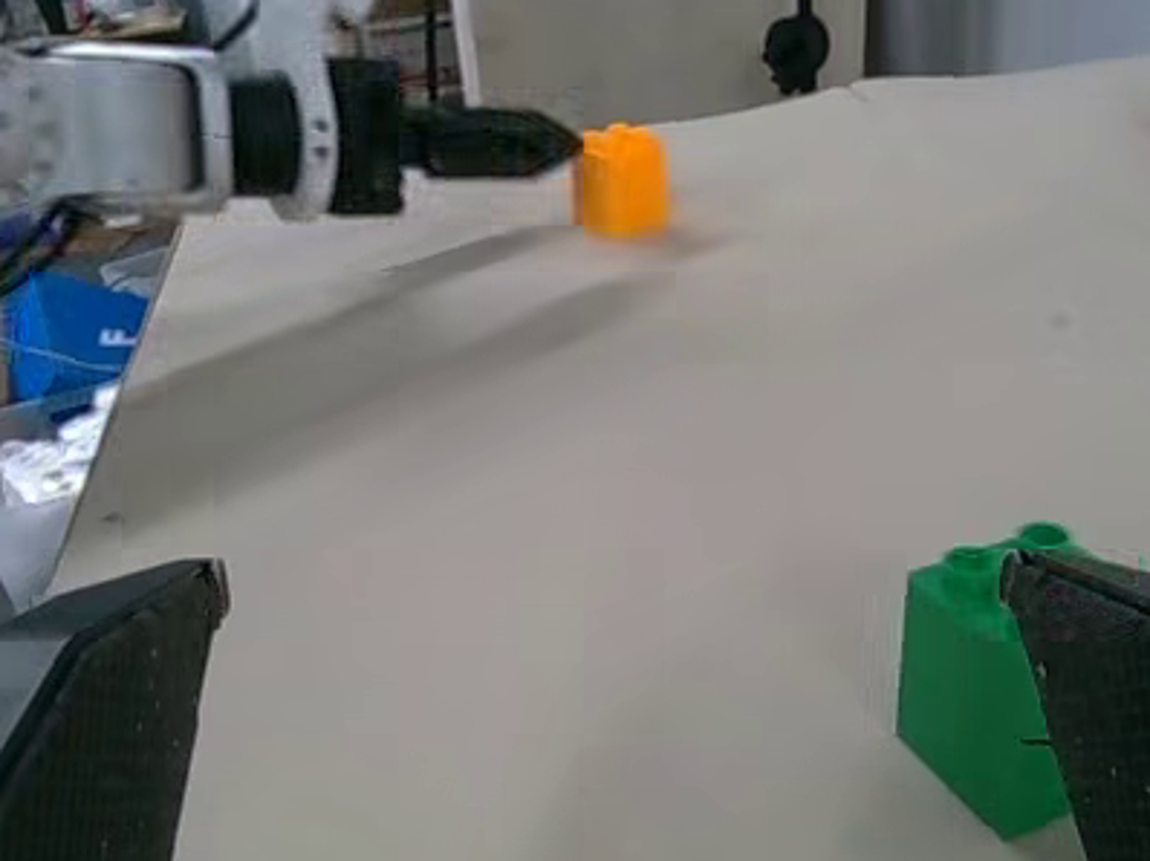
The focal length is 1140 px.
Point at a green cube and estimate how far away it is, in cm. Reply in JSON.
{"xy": [995, 694], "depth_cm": 18.8}
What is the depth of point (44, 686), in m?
0.072
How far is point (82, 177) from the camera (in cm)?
37.2
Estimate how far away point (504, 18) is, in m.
1.149
